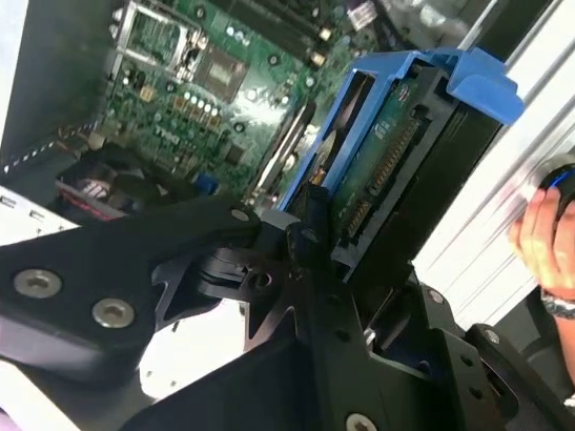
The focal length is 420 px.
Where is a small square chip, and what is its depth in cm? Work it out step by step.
Position in the image: (221, 74)
Edge pixels: (200, 64), (240, 84)
Apparent size = √((240 - 200)² + (84 - 64)²) = 45 px
Physical size ≈ 4.0 cm
Depth = focal length × physical size / apparent size = 420 × 4.0 / 45 = 37.3 cm
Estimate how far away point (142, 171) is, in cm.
38.4
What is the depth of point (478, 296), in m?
0.549
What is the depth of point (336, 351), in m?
0.076
